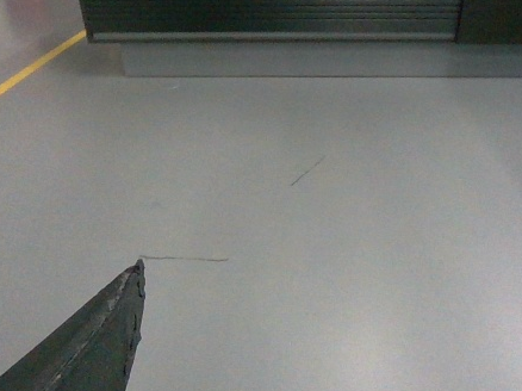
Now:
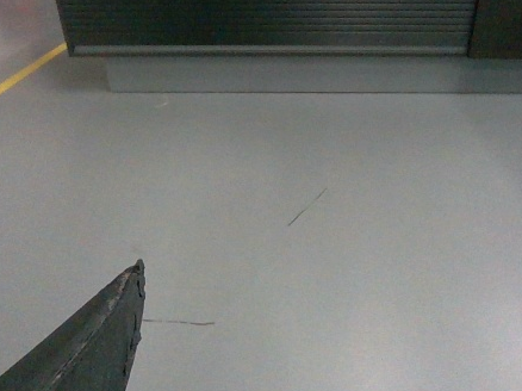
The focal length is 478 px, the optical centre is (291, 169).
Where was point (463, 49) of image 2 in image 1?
[451, 35]
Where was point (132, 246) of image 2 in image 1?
[156, 200]
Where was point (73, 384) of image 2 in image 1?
on the gripper
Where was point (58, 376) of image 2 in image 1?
on the gripper
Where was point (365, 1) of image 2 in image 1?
out of view
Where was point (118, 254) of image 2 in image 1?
[144, 207]
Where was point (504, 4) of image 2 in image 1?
out of view
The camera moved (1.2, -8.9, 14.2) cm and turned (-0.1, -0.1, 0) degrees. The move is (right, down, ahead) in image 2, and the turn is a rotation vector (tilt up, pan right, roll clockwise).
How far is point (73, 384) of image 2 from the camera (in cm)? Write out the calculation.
Same point in image 1: it moves with the camera, so can't triangulate
Depth by eye ≈ 7.3 cm
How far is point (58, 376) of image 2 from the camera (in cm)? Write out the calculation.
Same point in image 1: it moves with the camera, so can't triangulate
Depth by eye ≈ 7.0 cm
